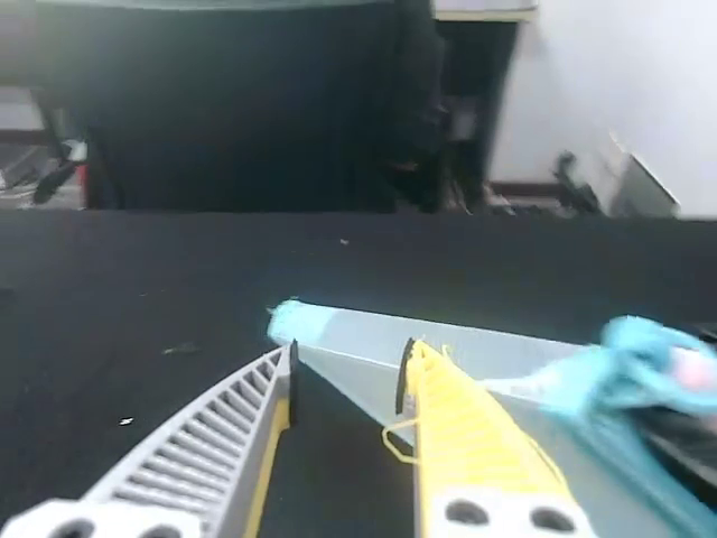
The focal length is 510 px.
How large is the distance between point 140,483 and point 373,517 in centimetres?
24.6

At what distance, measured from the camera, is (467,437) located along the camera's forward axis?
93mm

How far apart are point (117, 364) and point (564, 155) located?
1.39m

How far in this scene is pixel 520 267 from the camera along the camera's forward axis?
18.01 inches

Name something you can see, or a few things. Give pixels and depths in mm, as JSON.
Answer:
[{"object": "plain white wall", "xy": [583, 101], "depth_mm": 1358}]

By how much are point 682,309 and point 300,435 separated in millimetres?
320

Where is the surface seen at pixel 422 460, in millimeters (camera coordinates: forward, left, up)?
(90, -14, -35)

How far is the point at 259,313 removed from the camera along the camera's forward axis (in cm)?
42.0

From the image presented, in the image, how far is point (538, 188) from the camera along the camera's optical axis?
1.52 m

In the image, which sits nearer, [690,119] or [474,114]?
[690,119]

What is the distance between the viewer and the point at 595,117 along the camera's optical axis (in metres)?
1.37

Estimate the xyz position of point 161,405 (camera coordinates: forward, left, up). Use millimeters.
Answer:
(352, 127, -98)

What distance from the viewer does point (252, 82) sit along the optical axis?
0.61 metres

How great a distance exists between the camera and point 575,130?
141.0cm

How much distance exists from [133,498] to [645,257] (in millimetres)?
494

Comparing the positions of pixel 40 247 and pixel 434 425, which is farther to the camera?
pixel 40 247

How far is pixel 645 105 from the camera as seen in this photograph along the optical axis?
3.896 feet

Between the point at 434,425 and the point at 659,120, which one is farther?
the point at 659,120
